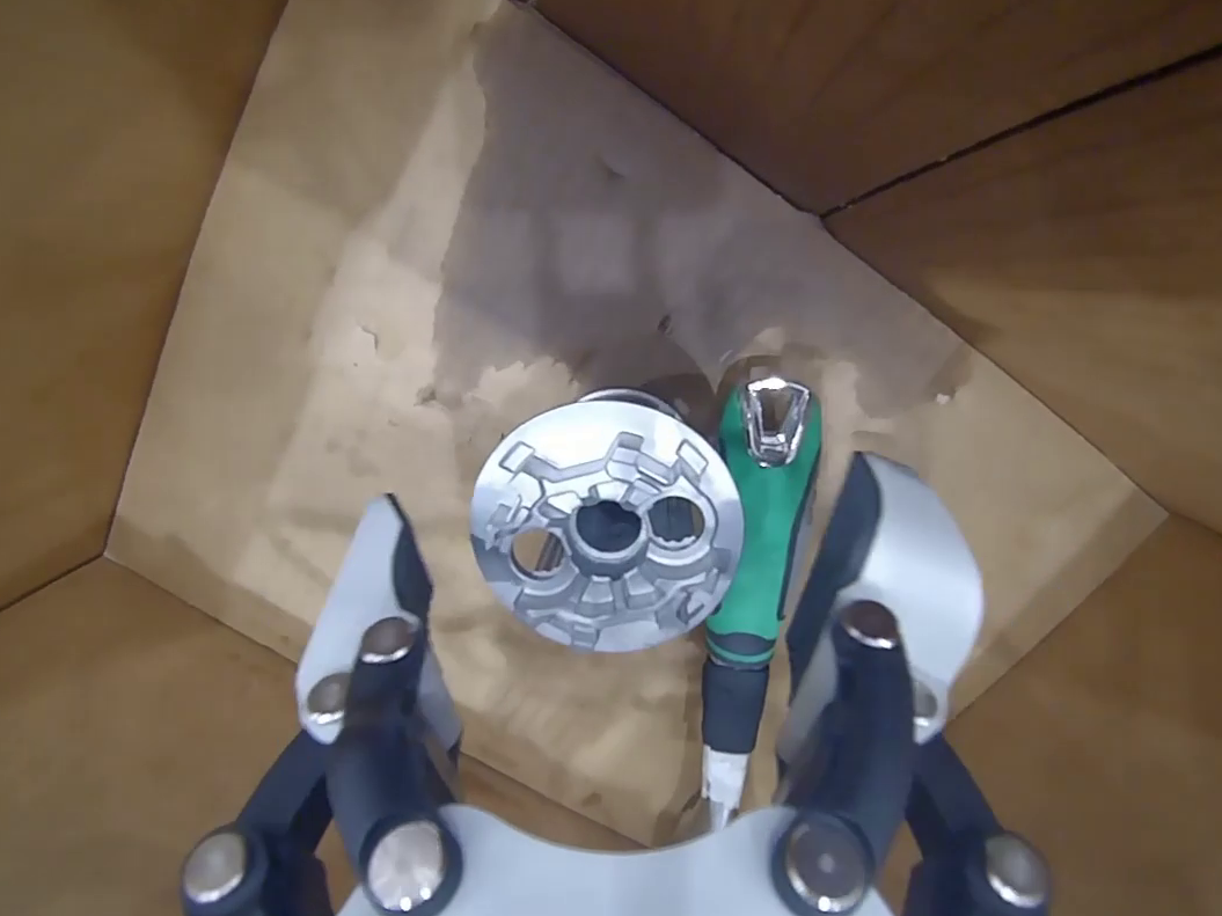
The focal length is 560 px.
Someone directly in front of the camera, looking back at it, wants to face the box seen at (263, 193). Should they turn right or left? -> right
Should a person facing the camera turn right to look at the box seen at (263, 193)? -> yes
